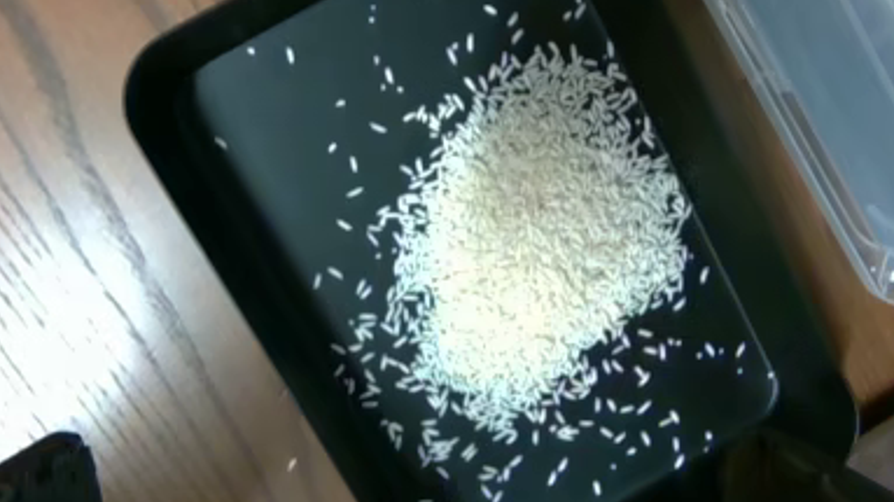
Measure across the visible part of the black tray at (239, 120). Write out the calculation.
Actual span: about 19.6 cm
Edges: (284, 376), (720, 137)
Apparent span = sqrt((720 - 284)^2 + (376 - 137)^2) = 497 px
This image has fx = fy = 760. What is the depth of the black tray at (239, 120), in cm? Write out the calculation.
Depth = focal length * actual span / apparent span = 760 * 19.6 / 497 = 30.0 cm
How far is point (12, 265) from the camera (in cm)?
30.0
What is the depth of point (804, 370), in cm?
31.8
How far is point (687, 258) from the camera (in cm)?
32.2
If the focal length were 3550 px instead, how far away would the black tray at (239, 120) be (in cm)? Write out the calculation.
Depth = focal length * actual span / apparent span = 3550 * 19.6 / 497 = 140.0 cm
